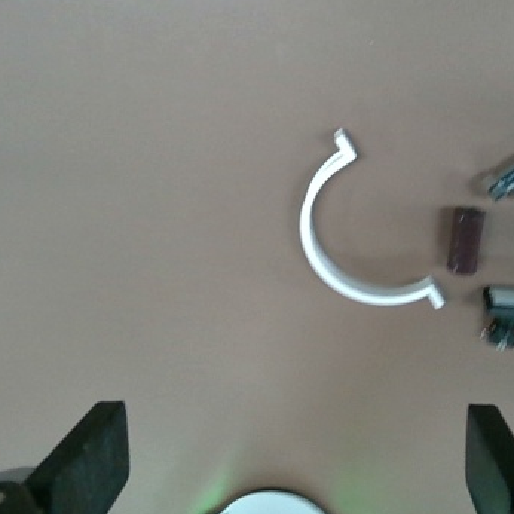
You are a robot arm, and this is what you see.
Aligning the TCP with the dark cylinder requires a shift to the right.
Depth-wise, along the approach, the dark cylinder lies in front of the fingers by 0.375 m.
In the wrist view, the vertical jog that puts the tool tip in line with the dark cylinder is 0.029 m up.
